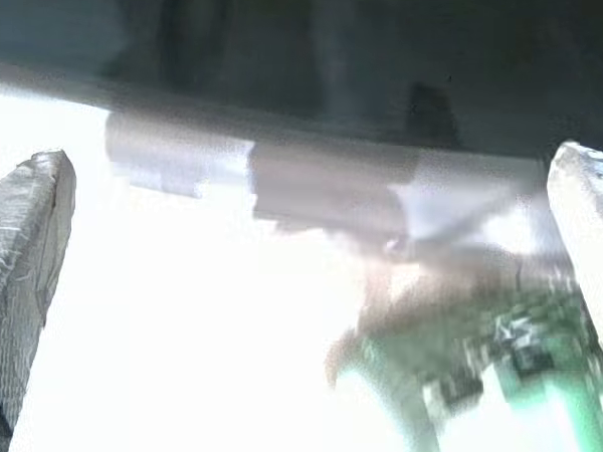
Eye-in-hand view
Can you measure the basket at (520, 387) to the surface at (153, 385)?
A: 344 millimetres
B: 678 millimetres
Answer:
A
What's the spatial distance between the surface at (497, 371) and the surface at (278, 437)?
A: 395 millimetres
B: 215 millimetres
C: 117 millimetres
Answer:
B
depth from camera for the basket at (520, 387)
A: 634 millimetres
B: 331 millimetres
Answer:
A
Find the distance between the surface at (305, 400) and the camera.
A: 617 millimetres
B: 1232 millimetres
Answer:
A
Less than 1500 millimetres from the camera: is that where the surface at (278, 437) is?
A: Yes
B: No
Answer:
A
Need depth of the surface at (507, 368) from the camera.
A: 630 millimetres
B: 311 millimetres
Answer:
A
